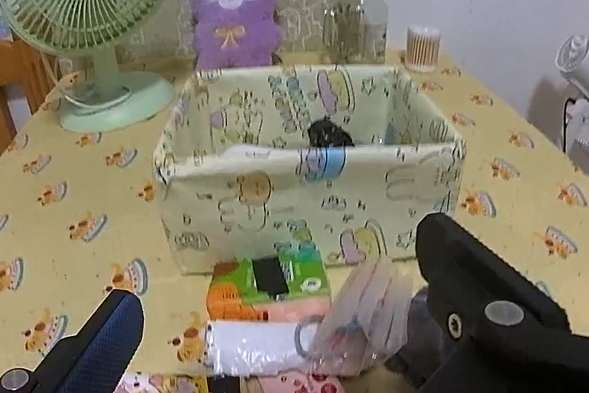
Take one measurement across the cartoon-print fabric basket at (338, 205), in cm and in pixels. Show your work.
Physical span: about 18.7 cm
Opposite edges: (155, 174), (465, 155)
Apparent span = sqrt((465 - 155)^2 + (174 - 155)^2) = 311 px
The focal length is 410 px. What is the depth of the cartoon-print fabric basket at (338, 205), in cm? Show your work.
Distance from the camera = focal length * physical span / apparent span = 410 * 18.7 / 311 = 24.7 cm
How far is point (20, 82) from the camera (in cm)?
60.0
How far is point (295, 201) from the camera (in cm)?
24.9
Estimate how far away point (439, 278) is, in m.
0.08
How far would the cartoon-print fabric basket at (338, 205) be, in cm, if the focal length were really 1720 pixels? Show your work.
Distance from the camera = focal length * physical span / apparent span = 1720 * 18.7 / 311 = 103.4 cm
